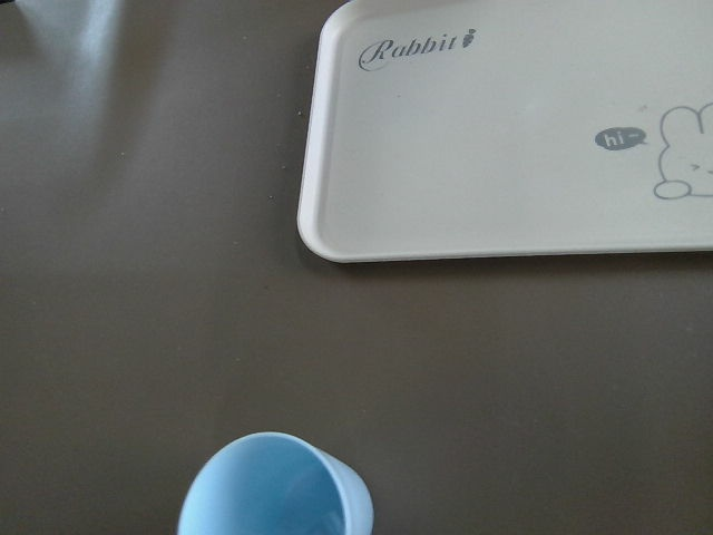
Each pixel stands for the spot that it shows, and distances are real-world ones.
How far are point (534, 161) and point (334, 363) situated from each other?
0.179 metres

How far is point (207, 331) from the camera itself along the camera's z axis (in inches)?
13.61

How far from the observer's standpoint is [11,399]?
368 mm

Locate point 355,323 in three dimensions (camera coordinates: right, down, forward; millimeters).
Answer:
(-1, 36, 320)

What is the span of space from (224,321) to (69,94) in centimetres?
29.2

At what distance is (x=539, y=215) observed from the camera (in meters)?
0.313

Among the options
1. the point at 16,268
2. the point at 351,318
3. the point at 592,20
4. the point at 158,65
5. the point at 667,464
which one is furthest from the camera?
the point at 158,65

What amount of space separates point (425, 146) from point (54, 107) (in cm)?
35.2

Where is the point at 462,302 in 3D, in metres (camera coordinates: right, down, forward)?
(0.063, 0.022, 0.307)

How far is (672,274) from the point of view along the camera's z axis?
0.283 metres

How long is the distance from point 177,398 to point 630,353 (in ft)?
0.890

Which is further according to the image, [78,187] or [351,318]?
[78,187]

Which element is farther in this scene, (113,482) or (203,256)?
(203,256)

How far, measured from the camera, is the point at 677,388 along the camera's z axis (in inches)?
10.35

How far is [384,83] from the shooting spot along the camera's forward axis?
380 mm

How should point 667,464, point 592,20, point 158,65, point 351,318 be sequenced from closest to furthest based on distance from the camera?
point 667,464 < point 351,318 < point 592,20 < point 158,65

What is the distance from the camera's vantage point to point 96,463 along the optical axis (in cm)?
33.3

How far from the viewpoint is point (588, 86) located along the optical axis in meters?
0.336

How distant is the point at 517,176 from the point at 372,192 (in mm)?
94

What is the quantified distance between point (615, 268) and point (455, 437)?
0.431 feet

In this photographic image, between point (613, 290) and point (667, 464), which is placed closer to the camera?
point (667, 464)

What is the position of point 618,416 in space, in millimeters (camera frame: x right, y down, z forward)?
(134, 78, 265)

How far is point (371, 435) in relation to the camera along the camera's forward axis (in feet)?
0.964
